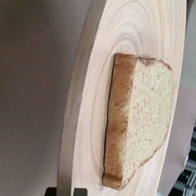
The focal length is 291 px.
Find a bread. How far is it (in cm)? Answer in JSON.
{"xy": [135, 120], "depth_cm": 23.7}
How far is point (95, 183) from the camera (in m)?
0.231
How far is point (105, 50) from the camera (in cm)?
20.3
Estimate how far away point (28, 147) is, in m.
0.348
